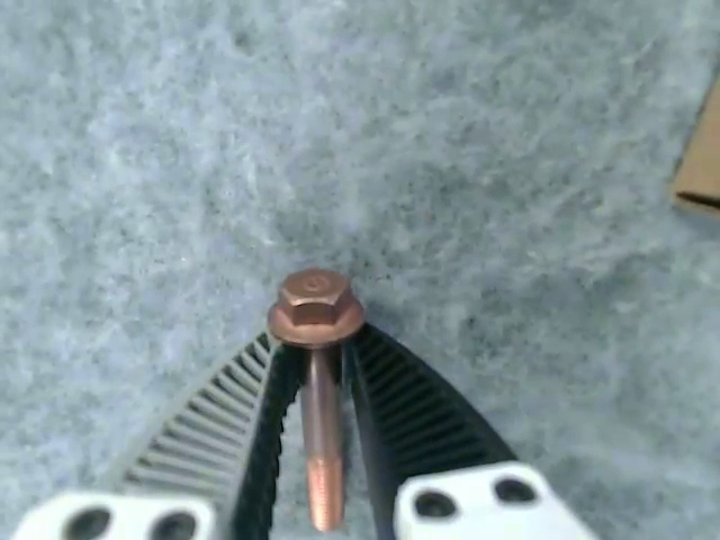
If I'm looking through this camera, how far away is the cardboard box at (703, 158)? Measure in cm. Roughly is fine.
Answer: About 11 centimetres from the camera.
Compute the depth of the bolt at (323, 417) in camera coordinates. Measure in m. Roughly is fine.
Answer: 0.12 metres, roughly.
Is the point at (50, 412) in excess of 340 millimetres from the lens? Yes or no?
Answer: no
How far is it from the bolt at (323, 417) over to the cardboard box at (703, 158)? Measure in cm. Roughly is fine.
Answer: ~11 centimetres
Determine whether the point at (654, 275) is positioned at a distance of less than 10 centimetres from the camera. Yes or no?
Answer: no
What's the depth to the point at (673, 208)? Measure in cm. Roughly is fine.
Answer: Maybe 12 centimetres.
